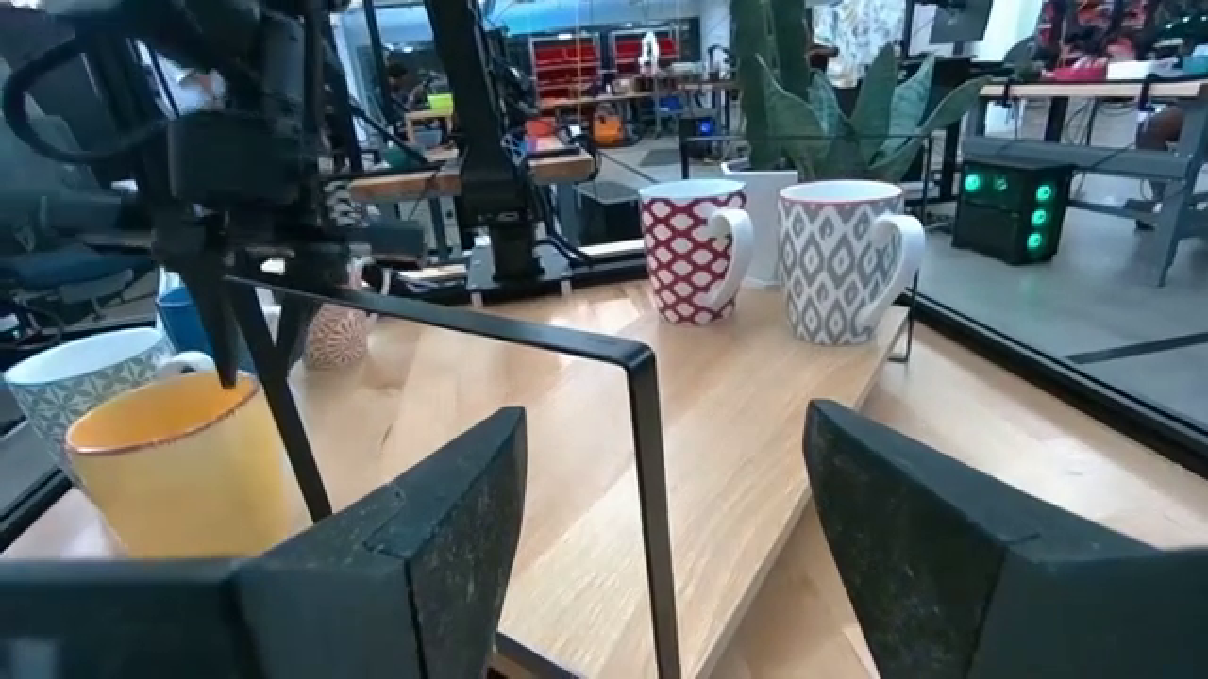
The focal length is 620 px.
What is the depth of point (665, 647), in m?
0.180
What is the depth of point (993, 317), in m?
2.323
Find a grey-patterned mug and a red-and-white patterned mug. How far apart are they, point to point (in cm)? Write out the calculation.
Grey-patterned mug: pixel (72, 376), depth ~ 35.4 cm
Red-and-white patterned mug: pixel (699, 232), depth ~ 44.8 cm
Difference across the image ~ 39.2 cm
Depth difference = 44.8 - 35.4 = 9.4 cm
Total distance = sqrt(difference across the image**2 + depth difference**2) = sqrt(39.2**2 + 9.4**2) = 40.3 cm
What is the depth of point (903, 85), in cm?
50.4
